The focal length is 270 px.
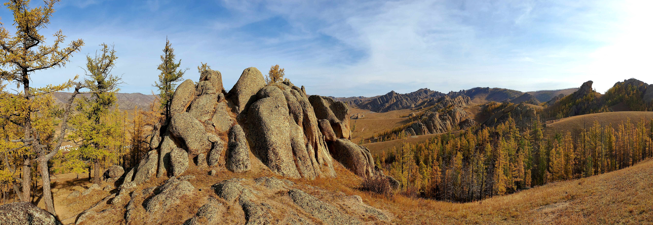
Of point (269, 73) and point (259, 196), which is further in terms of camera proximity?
point (269, 73)

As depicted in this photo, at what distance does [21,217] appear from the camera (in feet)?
36.3

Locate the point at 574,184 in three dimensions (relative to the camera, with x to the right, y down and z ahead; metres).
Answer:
(32.73, 9.54, 36.39)

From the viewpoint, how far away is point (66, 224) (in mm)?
14712

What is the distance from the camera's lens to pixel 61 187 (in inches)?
1284

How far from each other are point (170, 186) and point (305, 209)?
8.64 m

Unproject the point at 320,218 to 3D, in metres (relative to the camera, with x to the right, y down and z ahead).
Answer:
(-0.35, 6.29, 16.19)

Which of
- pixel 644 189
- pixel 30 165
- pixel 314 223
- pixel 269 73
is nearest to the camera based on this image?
pixel 314 223

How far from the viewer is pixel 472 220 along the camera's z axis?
19.1 metres

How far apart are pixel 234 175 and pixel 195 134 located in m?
5.41

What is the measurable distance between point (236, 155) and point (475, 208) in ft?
67.8

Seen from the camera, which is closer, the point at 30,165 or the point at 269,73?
the point at 30,165

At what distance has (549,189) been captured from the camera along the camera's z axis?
35472 mm

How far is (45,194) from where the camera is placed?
58.0 feet

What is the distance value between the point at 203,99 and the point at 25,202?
17.4 m

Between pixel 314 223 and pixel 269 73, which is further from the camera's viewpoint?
pixel 269 73

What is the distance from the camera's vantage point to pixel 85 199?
19565 mm

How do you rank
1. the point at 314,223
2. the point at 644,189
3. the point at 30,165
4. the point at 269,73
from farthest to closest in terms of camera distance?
1. the point at 269,73
2. the point at 644,189
3. the point at 30,165
4. the point at 314,223

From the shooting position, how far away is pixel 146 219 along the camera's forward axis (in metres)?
14.0

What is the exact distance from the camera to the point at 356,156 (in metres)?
32.4

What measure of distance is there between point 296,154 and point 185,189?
11.3 metres

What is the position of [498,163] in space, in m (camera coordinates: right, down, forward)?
(48.84, 14.50, 77.84)

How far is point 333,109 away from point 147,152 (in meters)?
25.3
